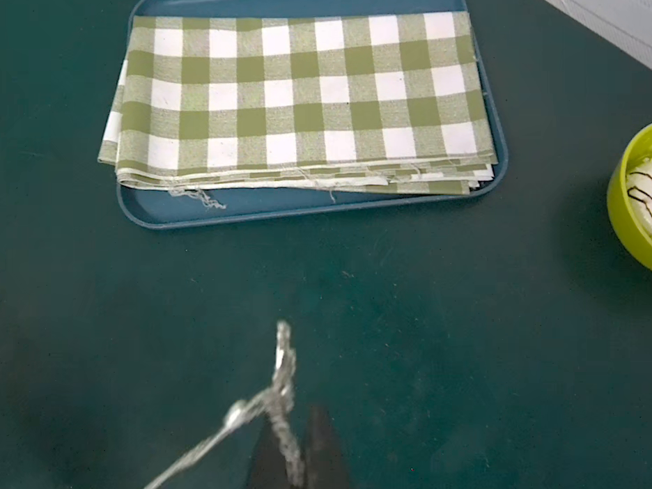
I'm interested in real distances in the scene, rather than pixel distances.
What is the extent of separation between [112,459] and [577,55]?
481 mm

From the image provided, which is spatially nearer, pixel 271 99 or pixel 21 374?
pixel 21 374

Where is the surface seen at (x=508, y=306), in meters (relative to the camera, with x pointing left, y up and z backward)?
(-0.130, -0.038, -0.364)

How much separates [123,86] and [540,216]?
350mm

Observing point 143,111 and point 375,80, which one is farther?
point 375,80

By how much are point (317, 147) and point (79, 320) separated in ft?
0.72

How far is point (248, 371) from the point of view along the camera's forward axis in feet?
1.12

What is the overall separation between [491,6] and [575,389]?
0.31 meters

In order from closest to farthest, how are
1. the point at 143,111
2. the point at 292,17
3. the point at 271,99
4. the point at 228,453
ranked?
the point at 228,453 → the point at 143,111 → the point at 271,99 → the point at 292,17

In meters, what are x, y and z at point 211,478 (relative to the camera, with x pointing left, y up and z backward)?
(0.076, -0.138, -0.323)

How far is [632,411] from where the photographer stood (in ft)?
1.15

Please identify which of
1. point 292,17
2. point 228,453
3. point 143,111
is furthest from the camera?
point 292,17

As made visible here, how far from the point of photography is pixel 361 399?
13.46 inches

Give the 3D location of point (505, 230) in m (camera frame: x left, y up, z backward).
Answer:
(-0.137, 0.013, -0.379)

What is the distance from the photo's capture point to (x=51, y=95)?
1.290ft

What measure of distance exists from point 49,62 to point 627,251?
20.19 inches

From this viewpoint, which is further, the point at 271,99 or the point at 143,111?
the point at 271,99

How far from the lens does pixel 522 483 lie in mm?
335

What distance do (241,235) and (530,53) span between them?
0.30 m

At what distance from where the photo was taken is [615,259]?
37.8cm

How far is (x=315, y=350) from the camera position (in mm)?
349

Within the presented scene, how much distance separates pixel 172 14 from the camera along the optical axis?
0.41 metres

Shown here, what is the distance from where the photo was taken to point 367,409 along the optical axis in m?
0.34
